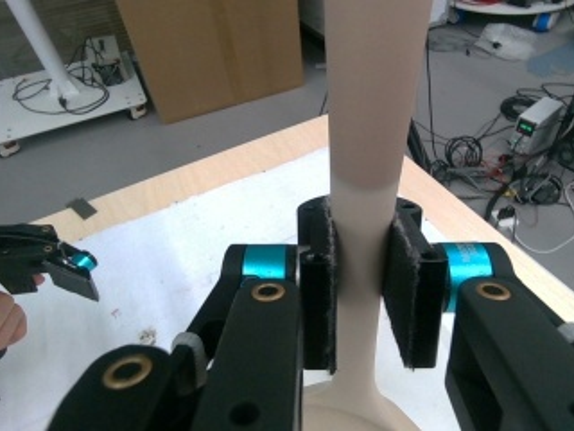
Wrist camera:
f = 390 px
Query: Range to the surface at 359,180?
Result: 0.08 m
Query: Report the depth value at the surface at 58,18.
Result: 2.00 m
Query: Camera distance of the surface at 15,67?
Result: 2.15 m
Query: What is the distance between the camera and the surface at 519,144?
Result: 1.47 m
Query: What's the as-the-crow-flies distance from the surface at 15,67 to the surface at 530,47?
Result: 2.81 m
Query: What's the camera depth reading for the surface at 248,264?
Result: 0.09 m
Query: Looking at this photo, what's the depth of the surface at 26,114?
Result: 1.88 m
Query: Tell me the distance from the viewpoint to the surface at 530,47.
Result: 2.09 m
